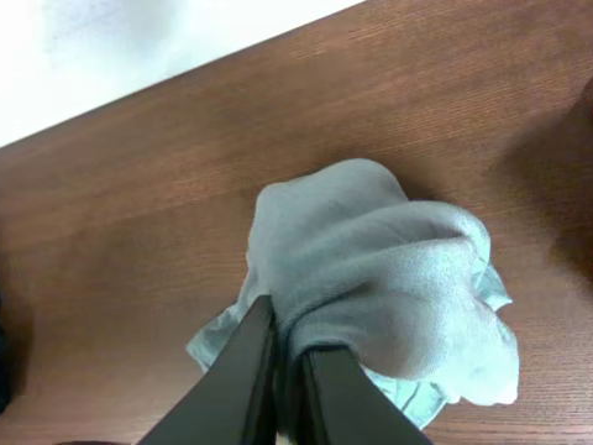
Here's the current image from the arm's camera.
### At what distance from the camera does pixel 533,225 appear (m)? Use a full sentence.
The camera is separated from pixel 533,225 by 0.331 m.

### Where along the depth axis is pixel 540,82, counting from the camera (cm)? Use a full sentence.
From the viewpoint of this photo, pixel 540,82 is 33.2 cm away.

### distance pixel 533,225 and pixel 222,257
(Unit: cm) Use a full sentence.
In the real scene, pixel 533,225 and pixel 222,257 are separated by 29.5 cm, point to point.

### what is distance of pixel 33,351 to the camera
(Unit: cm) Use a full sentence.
From the lens, pixel 33,351 is about 53.8 cm away.

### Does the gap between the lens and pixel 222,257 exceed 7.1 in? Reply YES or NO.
YES

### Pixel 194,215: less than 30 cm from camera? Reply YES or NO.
NO

